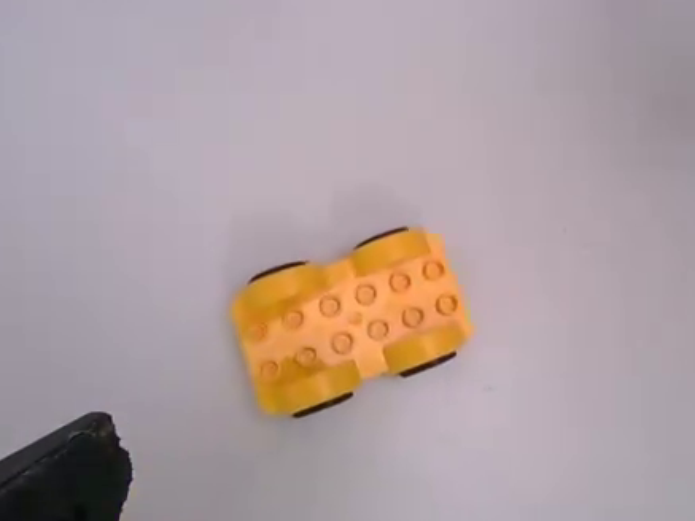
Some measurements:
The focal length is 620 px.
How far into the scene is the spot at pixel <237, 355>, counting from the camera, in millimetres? Looks like 276 mm.
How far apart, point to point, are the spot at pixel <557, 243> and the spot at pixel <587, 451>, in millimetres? ~99 mm
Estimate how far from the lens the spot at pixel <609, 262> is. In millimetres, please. I'd say 298 mm.
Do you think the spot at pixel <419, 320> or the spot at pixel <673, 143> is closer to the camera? The spot at pixel <419, 320> is nearer the lens.
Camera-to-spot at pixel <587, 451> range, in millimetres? I'd estimate 280 mm.
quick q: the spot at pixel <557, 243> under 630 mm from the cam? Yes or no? Yes
